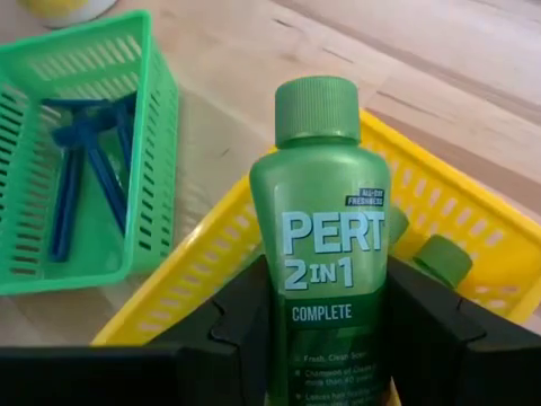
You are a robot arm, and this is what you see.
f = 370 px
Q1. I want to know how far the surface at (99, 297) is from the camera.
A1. 23.4 cm

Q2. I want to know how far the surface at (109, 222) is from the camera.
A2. 24.5 cm

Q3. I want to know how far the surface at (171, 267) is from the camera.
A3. 16.2 cm

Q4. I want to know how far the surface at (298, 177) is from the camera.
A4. 8.2 cm

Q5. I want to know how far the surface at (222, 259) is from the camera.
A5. 17.1 cm

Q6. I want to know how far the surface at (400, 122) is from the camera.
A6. 21.7 cm

